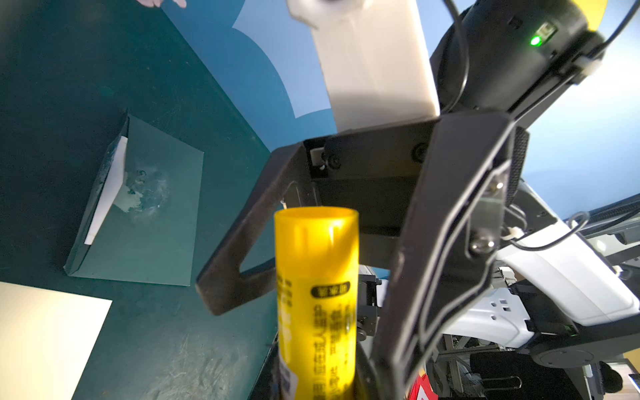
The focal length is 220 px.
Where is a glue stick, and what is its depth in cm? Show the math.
Location: (327, 357)
Opposite edges: (277, 303), (356, 303)
Size in the image = 356 − 277 = 79 px
Real size ≈ 2.6 cm
Distance from the camera = focal length × real size / size in the image = 220 × 2.6 / 79 = 7.2 cm
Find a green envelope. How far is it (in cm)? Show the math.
Location: (141, 249)
Opposite edges: (126, 280), (143, 121)
Size in the image = √((143 − 126)² + (280 − 121)²) = 160 px
Real size ≈ 20.6 cm
Distance from the camera = focal length × real size / size in the image = 220 × 20.6 / 160 = 28.3 cm
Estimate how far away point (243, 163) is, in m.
0.44
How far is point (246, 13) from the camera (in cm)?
42.6
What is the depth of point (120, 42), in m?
0.33
